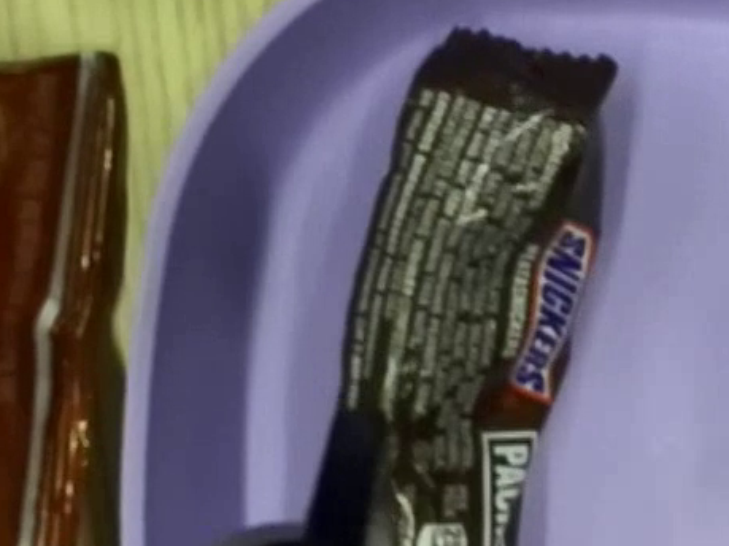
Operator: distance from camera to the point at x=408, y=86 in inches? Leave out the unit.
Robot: 7.8
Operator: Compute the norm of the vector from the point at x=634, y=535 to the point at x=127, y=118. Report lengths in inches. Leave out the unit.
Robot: 4.7
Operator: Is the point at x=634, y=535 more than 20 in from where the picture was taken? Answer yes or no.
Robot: no
